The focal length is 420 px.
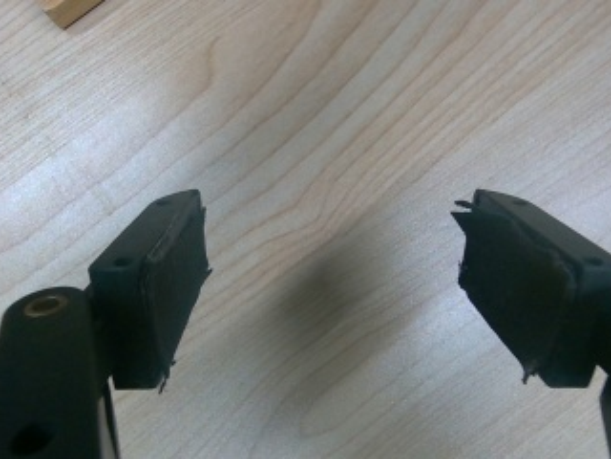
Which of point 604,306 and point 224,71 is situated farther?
point 224,71

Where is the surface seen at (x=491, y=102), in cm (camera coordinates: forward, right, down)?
(14.9, 6.7, -4.6)

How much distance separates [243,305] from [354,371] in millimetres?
44

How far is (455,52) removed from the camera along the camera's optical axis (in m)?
0.151

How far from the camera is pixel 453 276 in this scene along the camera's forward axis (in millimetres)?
143

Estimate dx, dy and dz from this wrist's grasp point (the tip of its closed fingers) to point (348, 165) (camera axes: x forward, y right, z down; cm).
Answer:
(4.0, 1.0, -1.8)

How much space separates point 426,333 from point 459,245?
0.106 feet

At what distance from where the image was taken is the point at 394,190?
0.146 metres

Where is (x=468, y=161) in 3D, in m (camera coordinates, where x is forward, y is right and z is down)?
(0.147, 0.058, -0.024)

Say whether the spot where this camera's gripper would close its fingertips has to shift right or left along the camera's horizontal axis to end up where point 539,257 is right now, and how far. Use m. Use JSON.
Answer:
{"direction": "right", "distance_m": 0.039}

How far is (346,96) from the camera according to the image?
0.491 ft

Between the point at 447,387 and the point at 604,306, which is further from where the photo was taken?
the point at 447,387

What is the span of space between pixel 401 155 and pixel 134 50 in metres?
0.105

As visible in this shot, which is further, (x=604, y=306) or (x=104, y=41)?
(x=104, y=41)

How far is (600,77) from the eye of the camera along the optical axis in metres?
0.149

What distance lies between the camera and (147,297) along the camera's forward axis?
0.238ft

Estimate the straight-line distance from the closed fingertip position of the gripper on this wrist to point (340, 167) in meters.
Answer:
0.044

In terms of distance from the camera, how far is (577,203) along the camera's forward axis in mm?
144

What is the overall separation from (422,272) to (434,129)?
0.051 metres

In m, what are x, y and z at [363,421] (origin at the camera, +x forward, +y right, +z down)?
(0.139, 0.020, 0.065)

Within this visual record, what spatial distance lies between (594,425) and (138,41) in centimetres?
20.9

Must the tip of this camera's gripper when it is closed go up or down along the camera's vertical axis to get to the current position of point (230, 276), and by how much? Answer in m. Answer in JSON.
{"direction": "down", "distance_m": 0.021}

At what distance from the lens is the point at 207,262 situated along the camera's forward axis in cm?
11.9

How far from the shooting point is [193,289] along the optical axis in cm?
10.0

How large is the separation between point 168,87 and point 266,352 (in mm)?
101
